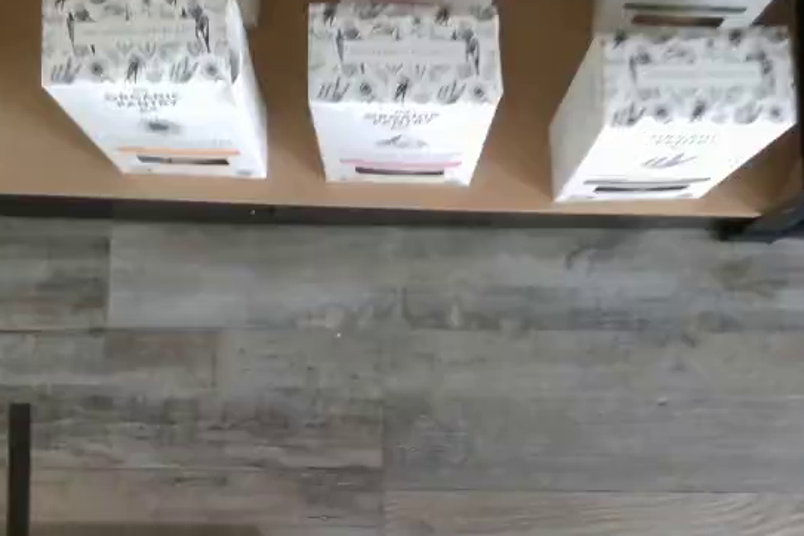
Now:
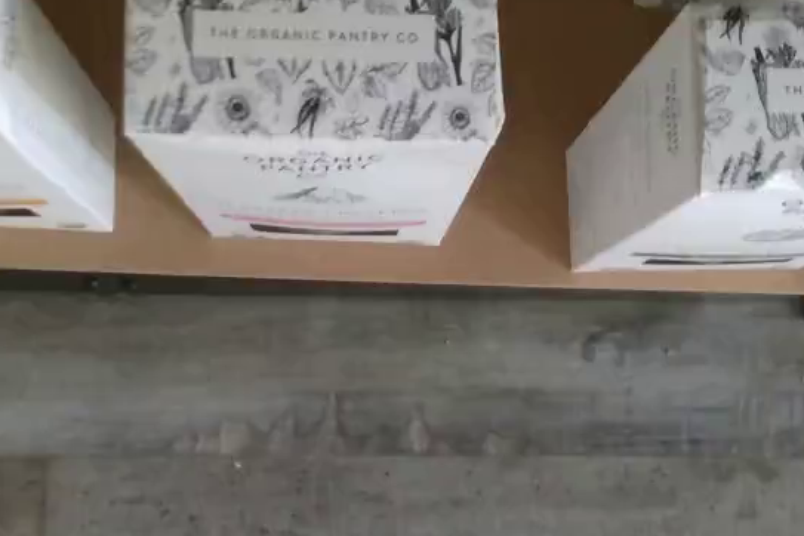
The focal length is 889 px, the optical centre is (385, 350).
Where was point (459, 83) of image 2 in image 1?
[478, 74]
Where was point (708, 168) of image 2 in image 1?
[607, 116]
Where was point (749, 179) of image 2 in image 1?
[628, 122]
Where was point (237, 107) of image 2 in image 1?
[365, 88]
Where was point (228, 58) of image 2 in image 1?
[361, 63]
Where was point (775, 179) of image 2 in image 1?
[641, 121]
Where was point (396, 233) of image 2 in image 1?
[442, 173]
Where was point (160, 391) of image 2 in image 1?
[288, 287]
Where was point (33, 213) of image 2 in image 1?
[226, 162]
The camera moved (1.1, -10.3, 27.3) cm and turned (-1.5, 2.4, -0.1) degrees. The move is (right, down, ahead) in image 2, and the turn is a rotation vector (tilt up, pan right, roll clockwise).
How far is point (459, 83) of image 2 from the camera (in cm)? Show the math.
In image 1: (478, 74)
Lens distortion: small
Without the rotation = (478, 74) rotated by (1.5, -2.4, 0.1) degrees = (442, 49)
Disparity in y = 49 − 83 = -34 px
Pixels from centre = 49 − 350 = -301 px
Depth = (focal length × move down − pixels from centre × move ahead) / disparity = (889 × (-10.3) − (-301) × 27.3) / (-34) = (-9156.7 − (-8217.3)) / (-34) = -939.4 / (-34) = 27.6 cm
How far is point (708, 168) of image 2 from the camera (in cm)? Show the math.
In image 1: (607, 116)
Lens distortion: small
Without the rotation = (607, 116) rotated by (1.5, -2.4, 0.1) degrees = (570, 94)
Disparity in x = 570 − 708 = -138 px
Pixels from centre = 570 − 385 = 185 px
Depth = (focal length × move right − pixels from centre × move ahead) / disparity = (889 × 1.1 − 185 × 27.3) / (-138) = (977.9 − 5050.5) / (-138) = -4072.6 / (-138) = 29.5 cm
